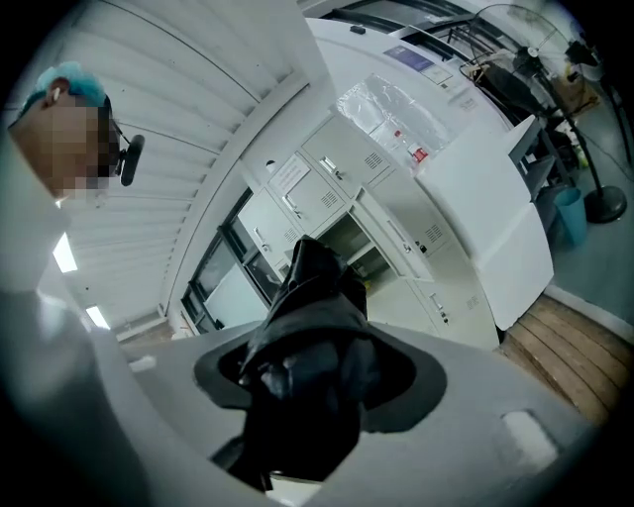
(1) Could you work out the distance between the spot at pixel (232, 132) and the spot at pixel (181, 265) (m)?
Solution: 2.20 m
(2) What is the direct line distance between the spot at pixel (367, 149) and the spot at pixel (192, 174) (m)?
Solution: 1.81 m
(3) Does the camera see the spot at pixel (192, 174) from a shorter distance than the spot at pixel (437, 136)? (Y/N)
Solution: N
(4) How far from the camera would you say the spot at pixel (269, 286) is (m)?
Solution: 1.74 m
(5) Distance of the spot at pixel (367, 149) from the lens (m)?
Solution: 0.63 m
